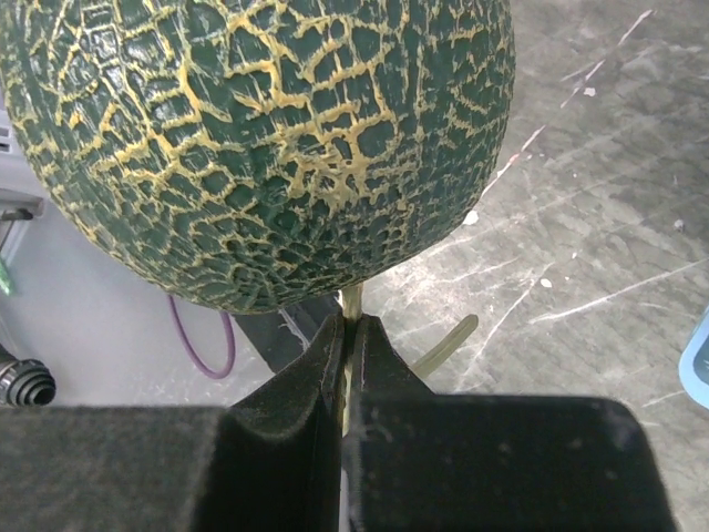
* **point (604, 88) / point (84, 396) distance (metres):** 0.71
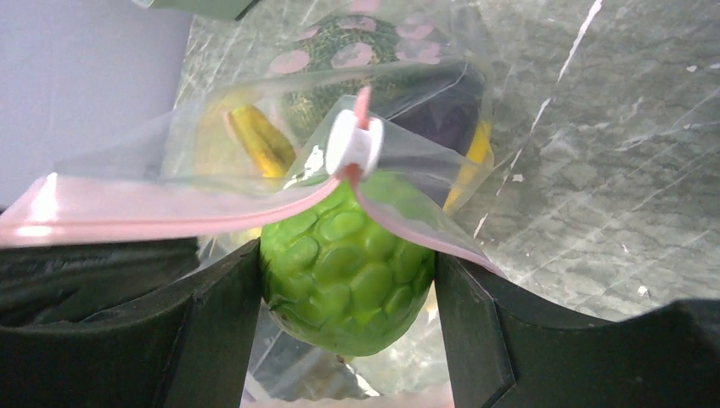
* **point (581, 206) / point (218, 378) distance (metres):** 0.26
